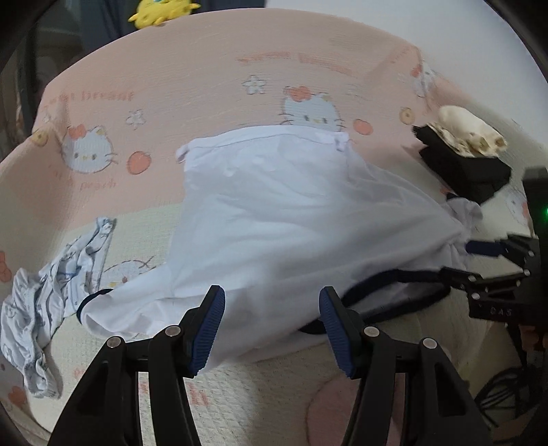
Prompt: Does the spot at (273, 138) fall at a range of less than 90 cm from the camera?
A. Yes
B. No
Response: A.

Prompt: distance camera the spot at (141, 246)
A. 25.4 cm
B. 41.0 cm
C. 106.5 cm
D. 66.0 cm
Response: A.

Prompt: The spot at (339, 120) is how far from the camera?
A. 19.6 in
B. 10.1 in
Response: A.

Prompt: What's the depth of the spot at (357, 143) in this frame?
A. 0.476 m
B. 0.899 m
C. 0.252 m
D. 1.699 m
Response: A.

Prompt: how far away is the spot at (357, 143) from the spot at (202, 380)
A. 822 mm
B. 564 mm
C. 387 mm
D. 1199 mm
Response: B.

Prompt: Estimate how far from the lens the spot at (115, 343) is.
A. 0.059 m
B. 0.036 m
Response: A.

